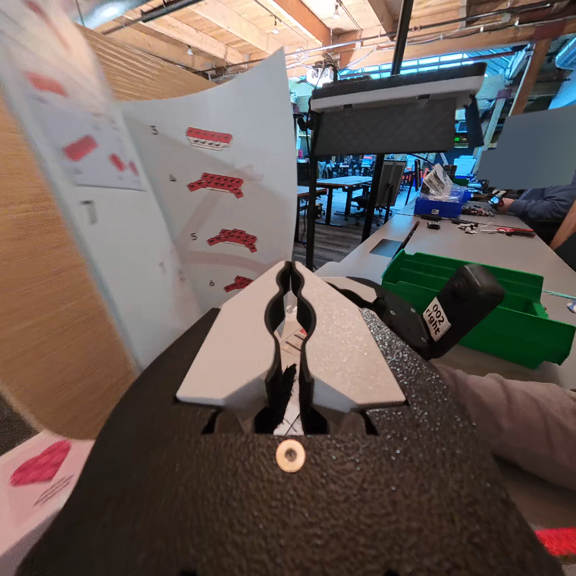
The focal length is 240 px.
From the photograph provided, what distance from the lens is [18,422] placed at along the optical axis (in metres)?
1.117

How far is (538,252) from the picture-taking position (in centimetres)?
107.8

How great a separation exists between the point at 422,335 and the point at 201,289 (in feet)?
0.756

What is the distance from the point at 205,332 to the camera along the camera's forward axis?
0.085 meters

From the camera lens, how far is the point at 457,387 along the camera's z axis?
0.285 meters

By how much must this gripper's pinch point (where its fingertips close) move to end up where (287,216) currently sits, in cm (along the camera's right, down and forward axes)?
(-0.1, -3.9, 3.1)

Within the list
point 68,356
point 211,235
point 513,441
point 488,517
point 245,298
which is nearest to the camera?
point 488,517

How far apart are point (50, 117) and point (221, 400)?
5.16 inches

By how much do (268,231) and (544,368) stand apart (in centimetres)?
53.9

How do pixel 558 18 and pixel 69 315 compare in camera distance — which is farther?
pixel 558 18

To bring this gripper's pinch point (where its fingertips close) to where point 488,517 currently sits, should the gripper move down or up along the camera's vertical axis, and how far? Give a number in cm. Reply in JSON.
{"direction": "down", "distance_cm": 5.6}

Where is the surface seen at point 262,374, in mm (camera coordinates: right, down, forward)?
(-7, 25, 70)

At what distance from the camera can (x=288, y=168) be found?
0.557 feet

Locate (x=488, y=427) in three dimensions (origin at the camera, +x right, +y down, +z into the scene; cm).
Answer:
(22.2, 15.4, 26.8)

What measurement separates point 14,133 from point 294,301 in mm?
506

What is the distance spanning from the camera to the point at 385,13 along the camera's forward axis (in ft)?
13.818

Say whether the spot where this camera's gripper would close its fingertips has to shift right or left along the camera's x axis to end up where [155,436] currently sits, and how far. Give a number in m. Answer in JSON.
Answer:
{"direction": "left", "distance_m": 0.031}

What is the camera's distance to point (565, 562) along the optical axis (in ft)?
0.697

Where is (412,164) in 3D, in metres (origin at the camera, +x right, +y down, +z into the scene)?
(2.368, -2.339, 4.590)

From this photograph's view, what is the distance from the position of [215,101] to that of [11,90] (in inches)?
3.80

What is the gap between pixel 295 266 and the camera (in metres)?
0.124

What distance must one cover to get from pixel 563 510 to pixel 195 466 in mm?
404

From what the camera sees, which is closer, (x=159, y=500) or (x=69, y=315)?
(x=159, y=500)

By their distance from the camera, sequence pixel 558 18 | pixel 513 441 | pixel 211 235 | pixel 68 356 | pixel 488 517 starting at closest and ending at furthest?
1. pixel 488 517
2. pixel 68 356
3. pixel 211 235
4. pixel 513 441
5. pixel 558 18

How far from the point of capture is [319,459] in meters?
0.049

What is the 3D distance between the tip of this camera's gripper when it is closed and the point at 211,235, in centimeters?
6.6

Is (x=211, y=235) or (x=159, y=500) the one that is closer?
(x=159, y=500)
